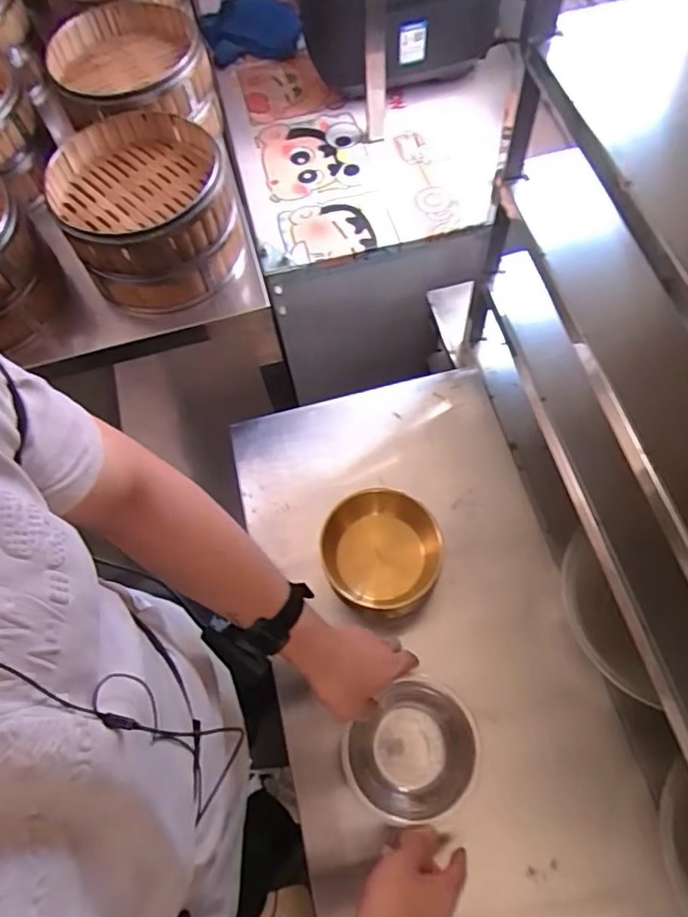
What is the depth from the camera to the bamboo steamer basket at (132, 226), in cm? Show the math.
Edge pixels: (144, 109), (144, 316)
Actual size parallel to the image plane ≈ 26.6 cm
Size in pixels = 316 - 109 = 207 px
Focal length ≈ 590 px
Depth = focal length · actual size / size in pixels = 590 · 26.6 / 207 = 75.8 cm
